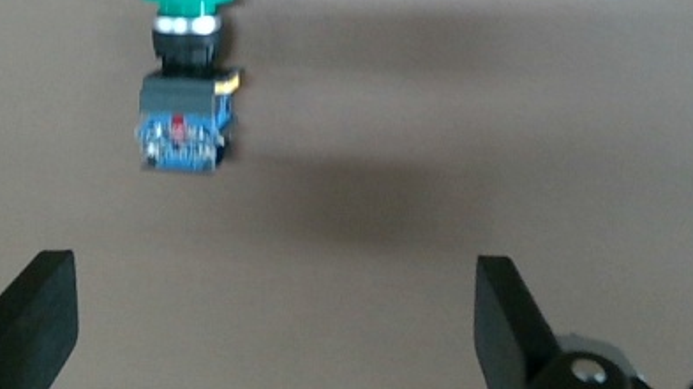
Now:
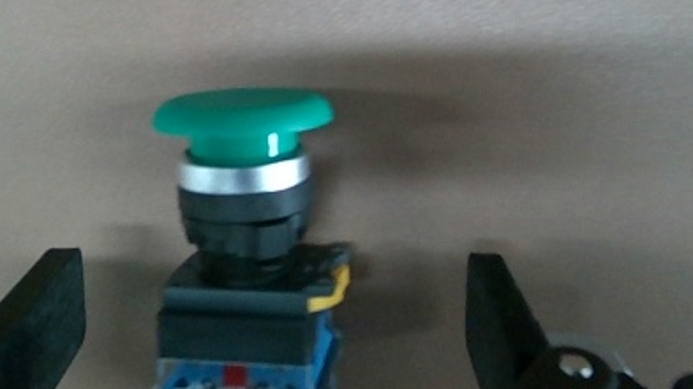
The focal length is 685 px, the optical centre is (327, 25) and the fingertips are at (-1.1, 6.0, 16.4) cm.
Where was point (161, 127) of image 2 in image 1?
out of view
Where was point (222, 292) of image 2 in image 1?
[173, 79]
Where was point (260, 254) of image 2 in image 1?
[192, 63]
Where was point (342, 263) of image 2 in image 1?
[237, 74]
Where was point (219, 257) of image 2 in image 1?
[172, 64]
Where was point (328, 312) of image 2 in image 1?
[226, 96]
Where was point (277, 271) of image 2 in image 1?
[201, 73]
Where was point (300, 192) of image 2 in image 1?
[215, 35]
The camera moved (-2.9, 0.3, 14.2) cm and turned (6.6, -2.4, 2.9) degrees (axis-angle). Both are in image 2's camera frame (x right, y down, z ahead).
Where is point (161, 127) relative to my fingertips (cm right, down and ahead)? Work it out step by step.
Same point in image 1: out of view, so can't triangulate
Depth ≈ 14.7 cm
Right of the camera = (x - centre x) × depth / focal length = (161 - 327) × 14.7 / 685 = -3.6 cm
Down from the camera = (y - centre y) × depth / focal length = (127 - 25) × 14.7 / 685 = 2.2 cm
Offset = (right, down, depth) - fingertips = (-3.6, 2.2, 14.7) - (-1.1, 6.0, 16.4) = (-2.5, -3.8, -1.7) cm
Between the fingers? no
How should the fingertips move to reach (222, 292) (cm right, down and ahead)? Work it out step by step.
Same point in image 1: (173, 79)
Lens distortion: small
With the camera's turn undone = (173, 79) rotated by (-6.6, 2.4, -2.9) degrees = (206, 166)
Parallax in y = 166 - 292 = -126 px
Pixels from centre = 166 - 25 = 141 px
Depth = (focal length × move down - pixels from centre × move ahead) / parallax = (685 × 0.3 - 141 × 14.2) / (-126) = (205.5 - 2002.2) / (-126) = -1796.7 / (-126) = 14.3 cm
Right of the camera = (x - centre x) × depth / focal length = (222 - 327) × 14.3 / 685 = -2.2 cm
Down from the camera = (y - centre y) × depth / focal length = (292 - 25) × 14.3 / 685 = 5.6 cm
Offset = (right, down, depth) - fingertips = (-2.2, 5.6, 14.3) - (-1.1, 6.0, 16.4) = (-1.1, -0.4, -2.1) cm
Between the fingers? yes
